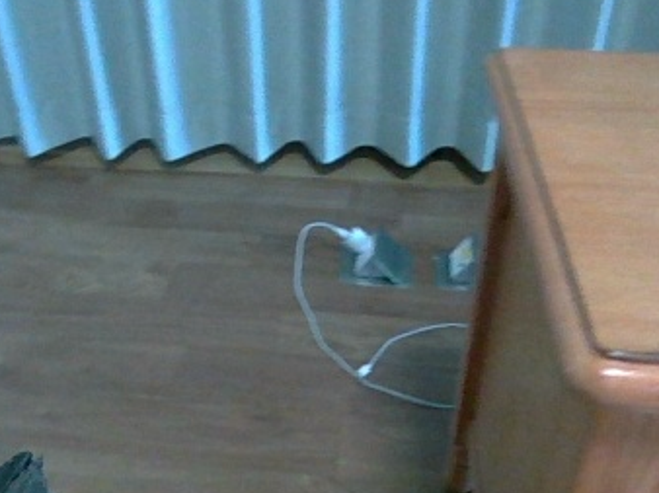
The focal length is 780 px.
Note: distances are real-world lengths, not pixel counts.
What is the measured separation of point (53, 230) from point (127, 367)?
1.612ft

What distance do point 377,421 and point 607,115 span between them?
0.594 meters

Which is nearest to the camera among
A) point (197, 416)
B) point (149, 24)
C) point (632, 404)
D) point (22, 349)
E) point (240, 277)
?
point (632, 404)

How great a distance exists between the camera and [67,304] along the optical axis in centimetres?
128.3

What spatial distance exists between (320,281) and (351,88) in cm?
49.1

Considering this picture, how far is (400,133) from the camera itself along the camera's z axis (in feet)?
5.525

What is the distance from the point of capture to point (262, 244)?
1464 mm

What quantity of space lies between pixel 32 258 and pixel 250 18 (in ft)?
2.024

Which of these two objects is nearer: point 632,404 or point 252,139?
point 632,404

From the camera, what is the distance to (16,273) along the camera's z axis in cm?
136.9

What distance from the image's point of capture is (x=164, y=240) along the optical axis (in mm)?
1474

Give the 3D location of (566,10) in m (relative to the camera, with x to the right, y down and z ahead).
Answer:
(0.445, -0.441, 1.545)

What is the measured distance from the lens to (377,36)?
1610mm

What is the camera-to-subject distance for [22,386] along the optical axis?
109.1 centimetres

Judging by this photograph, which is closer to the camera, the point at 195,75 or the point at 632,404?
the point at 632,404

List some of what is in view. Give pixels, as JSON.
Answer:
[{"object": "white cord", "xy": [365, 369]}]

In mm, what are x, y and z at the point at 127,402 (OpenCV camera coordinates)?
(-284, 220, 1066)

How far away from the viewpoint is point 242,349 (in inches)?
46.47
